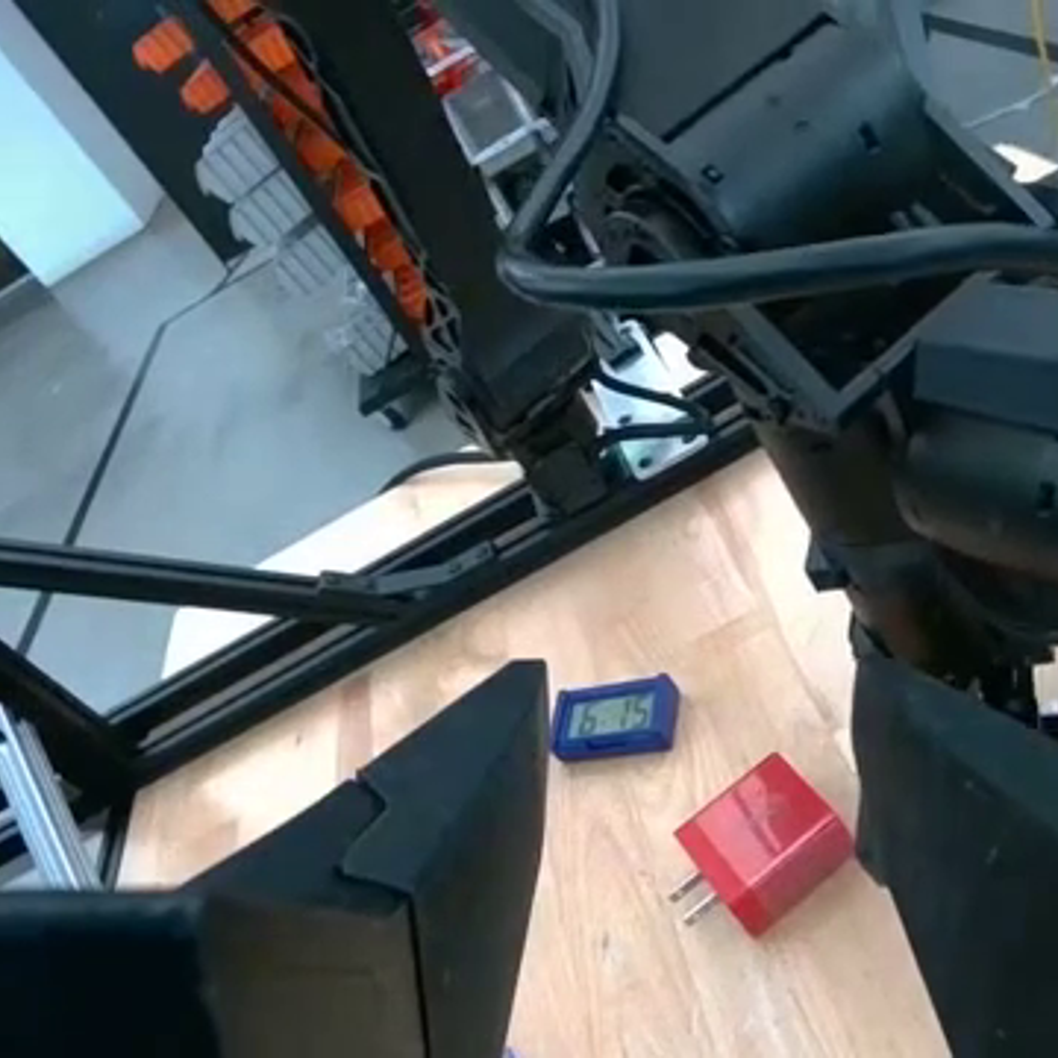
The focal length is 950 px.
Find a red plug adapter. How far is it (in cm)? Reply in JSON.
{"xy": [768, 839], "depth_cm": 36.9}
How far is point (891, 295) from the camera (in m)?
0.223
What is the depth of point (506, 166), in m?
2.037
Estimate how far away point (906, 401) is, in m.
0.216
